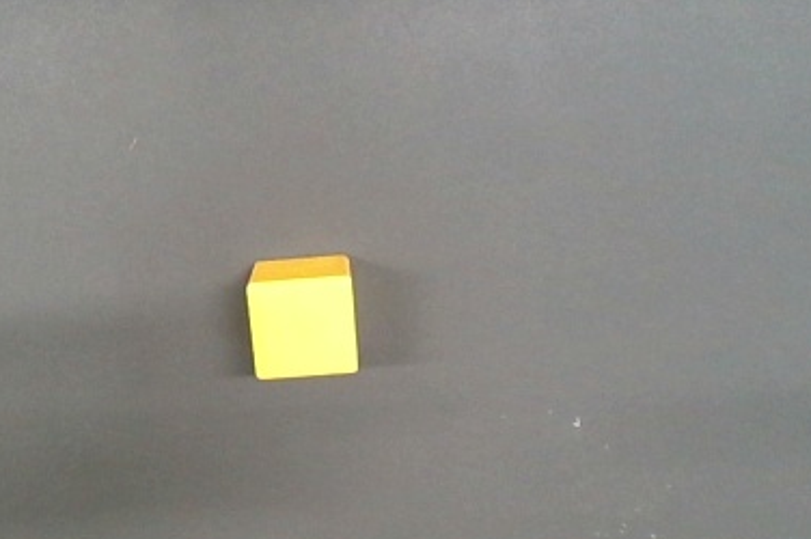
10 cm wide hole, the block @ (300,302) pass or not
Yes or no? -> Yes.
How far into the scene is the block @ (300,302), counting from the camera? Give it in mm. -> 398 mm.
